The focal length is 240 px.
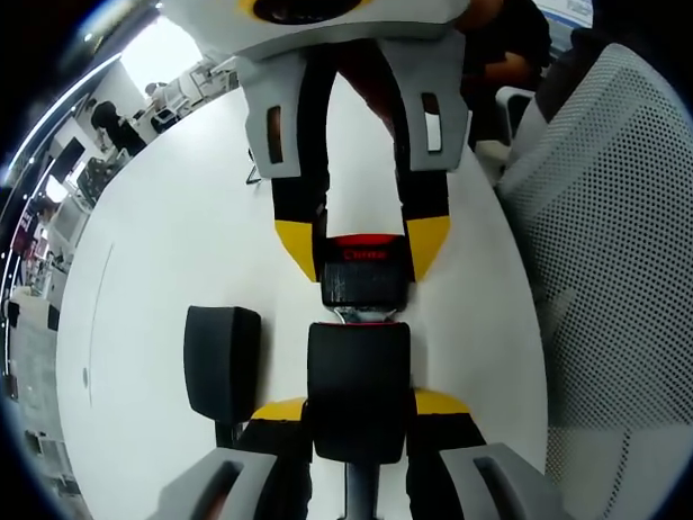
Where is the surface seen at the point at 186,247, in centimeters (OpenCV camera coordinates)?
(-16.1, -1.6, 20.0)

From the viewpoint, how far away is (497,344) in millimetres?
115

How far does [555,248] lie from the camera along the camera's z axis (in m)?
0.125

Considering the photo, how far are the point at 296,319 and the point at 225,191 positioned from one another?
0.164 metres

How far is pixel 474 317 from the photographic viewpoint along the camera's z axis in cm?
12.5

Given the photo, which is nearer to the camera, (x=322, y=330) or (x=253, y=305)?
(x=322, y=330)

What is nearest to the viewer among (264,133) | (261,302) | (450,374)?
(264,133)

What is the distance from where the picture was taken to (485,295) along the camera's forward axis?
12.9cm

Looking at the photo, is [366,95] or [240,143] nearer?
[366,95]

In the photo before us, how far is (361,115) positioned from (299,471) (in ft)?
0.982

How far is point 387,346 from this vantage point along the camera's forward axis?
0.330ft

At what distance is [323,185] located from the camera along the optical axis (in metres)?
0.119

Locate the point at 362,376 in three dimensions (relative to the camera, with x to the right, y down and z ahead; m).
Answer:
(0.007, 0.052, 0.097)

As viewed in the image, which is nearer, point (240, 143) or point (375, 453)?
point (375, 453)

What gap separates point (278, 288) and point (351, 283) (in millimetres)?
60

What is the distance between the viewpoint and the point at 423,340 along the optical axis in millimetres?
126

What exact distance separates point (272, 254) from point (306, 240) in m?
0.063

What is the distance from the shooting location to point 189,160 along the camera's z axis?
290mm

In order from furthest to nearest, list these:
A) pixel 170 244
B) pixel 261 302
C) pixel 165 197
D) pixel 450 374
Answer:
1. pixel 165 197
2. pixel 170 244
3. pixel 261 302
4. pixel 450 374

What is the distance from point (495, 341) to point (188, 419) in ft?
0.749

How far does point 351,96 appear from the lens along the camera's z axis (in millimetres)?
269

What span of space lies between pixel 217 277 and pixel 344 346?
128 mm

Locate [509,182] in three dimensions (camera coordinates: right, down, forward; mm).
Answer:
(134, -67, 158)
